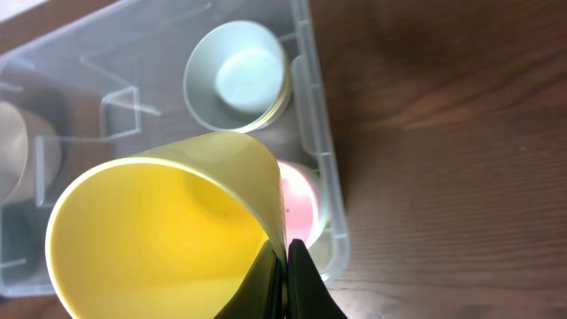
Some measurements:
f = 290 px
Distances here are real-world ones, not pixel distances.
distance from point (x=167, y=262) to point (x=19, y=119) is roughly 46 centimetres
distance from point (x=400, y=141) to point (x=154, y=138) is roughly 34 centimetres
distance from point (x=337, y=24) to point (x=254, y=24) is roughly 11 centimetres
